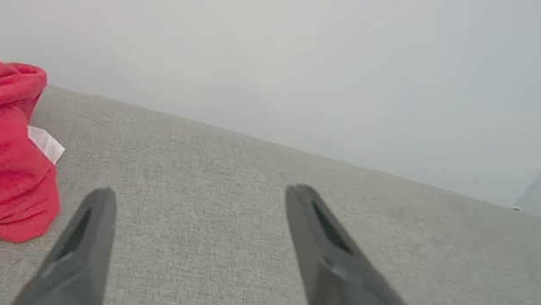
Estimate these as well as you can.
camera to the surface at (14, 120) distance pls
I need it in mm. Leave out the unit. 233
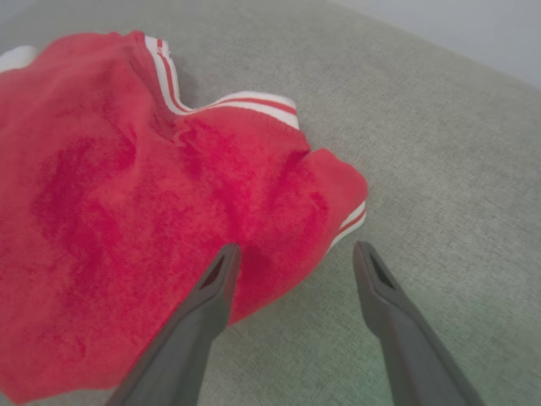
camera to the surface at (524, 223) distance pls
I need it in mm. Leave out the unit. 152
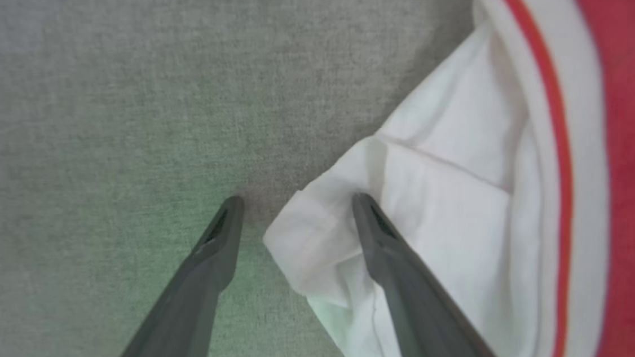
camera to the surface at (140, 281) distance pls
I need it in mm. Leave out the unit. 118
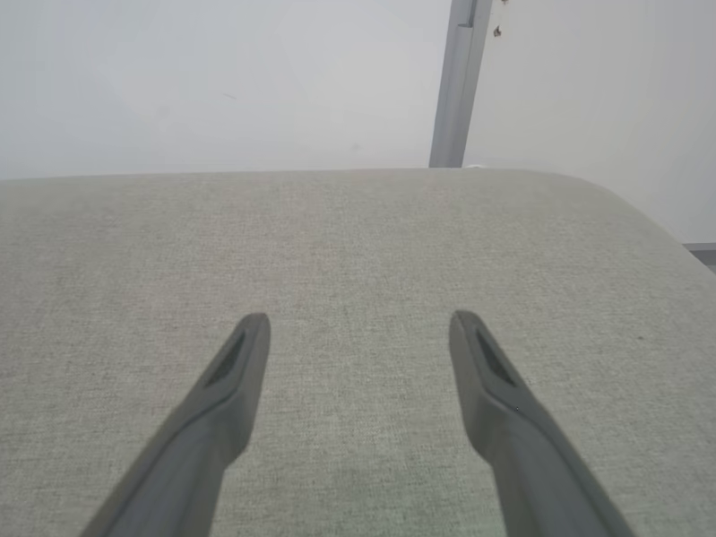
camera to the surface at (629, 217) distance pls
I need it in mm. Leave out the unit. 367
